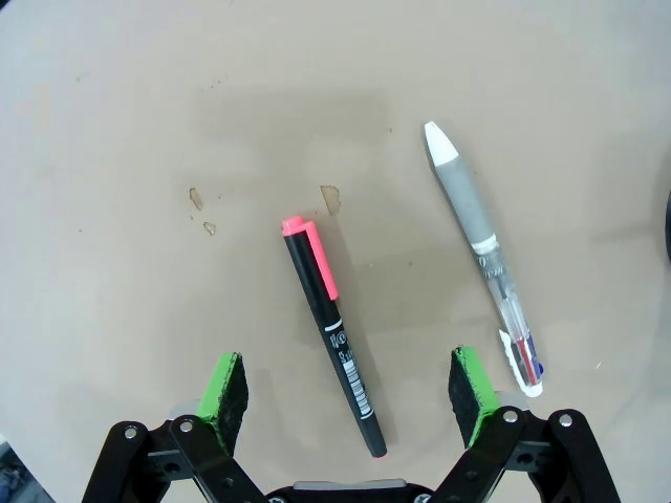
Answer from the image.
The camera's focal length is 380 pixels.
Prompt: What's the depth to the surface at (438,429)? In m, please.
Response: The camera is 0.180 m from the surface at (438,429).

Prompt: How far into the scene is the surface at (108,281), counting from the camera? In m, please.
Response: 0.169 m.

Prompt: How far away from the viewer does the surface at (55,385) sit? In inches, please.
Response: Its depth is about 7.7 in.

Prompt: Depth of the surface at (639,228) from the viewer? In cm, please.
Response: Roughly 14.5 cm from the viewpoint.

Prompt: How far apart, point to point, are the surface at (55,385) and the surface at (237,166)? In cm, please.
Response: Looks like 19.7 cm.

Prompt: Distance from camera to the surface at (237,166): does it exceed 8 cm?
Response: yes

